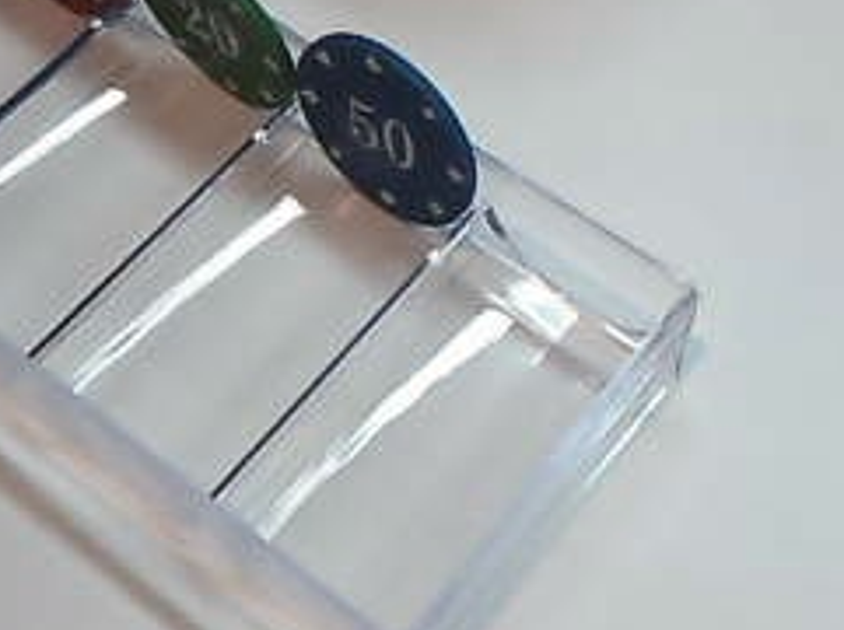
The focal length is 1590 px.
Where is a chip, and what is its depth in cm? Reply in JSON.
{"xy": [376, 110], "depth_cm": 26.5}
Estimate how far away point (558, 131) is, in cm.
29.3
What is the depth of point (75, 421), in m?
0.266
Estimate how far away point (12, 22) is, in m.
0.310
